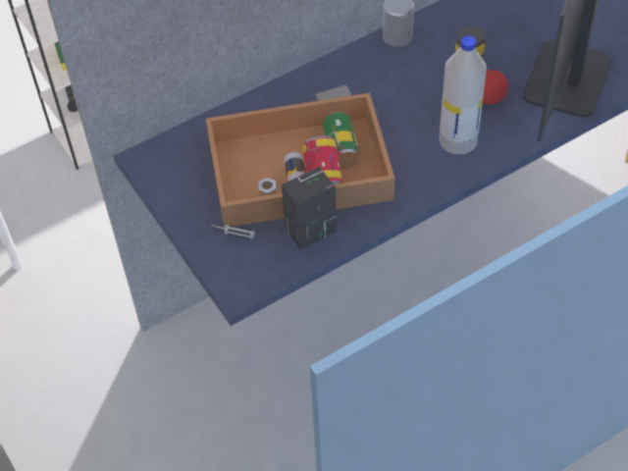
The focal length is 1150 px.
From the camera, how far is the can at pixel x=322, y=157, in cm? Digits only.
249
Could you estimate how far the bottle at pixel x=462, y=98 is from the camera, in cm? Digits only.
248
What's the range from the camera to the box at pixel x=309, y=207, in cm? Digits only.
239
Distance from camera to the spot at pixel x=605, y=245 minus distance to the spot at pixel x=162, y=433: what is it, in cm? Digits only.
-103
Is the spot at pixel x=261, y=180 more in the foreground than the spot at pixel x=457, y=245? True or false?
True
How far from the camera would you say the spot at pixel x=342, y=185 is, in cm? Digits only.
249
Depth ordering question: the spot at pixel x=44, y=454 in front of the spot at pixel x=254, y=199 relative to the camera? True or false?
False
